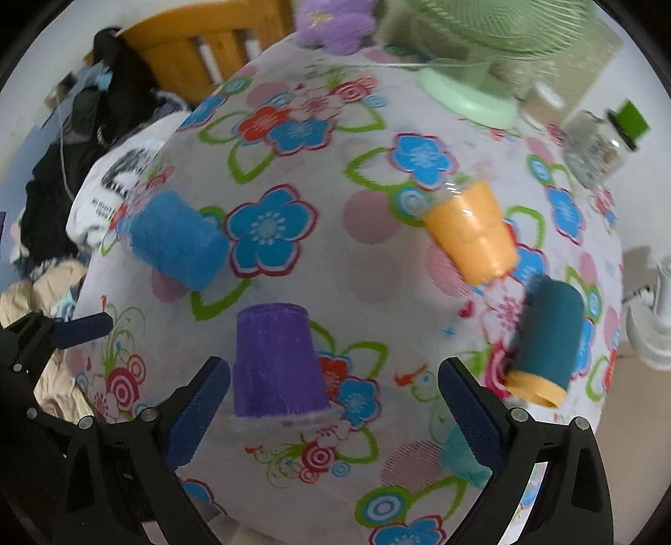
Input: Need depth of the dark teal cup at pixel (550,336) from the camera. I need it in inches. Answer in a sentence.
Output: The range from the camera to the dark teal cup at pixel (550,336) is 6.1 inches.
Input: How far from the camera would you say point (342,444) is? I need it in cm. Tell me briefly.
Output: The z-distance from the camera to point (342,444) is 18.6 centimetres.
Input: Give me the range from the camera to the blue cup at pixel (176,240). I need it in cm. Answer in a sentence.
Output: The blue cup at pixel (176,240) appears at a camera distance of 16.6 centimetres.
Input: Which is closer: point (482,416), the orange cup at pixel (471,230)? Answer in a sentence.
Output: From the camera's viewpoint, the closer of point (482,416) and the orange cup at pixel (471,230) is point (482,416).
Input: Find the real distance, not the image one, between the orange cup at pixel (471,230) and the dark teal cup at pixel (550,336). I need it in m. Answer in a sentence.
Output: A string stretched from the orange cup at pixel (471,230) to the dark teal cup at pixel (550,336) would measure 0.116 metres.
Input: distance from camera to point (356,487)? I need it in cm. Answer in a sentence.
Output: From the viewpoint of this photo, point (356,487) is 17.6 centimetres away.
